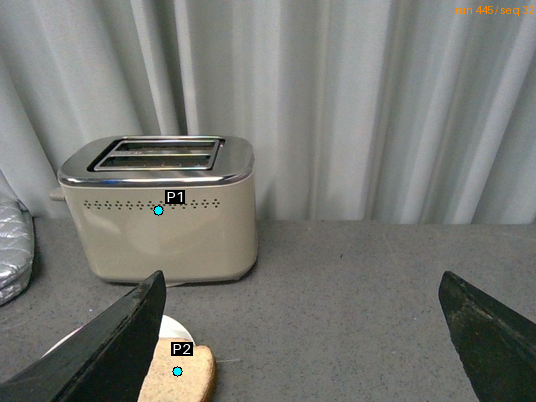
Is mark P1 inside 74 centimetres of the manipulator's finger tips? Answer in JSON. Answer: {"result": true}
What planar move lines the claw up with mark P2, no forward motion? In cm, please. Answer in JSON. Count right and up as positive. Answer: {"right_cm": -10.3, "up_cm": -25.4}
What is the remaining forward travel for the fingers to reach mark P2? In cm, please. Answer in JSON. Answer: {"result_cm": 13.7}
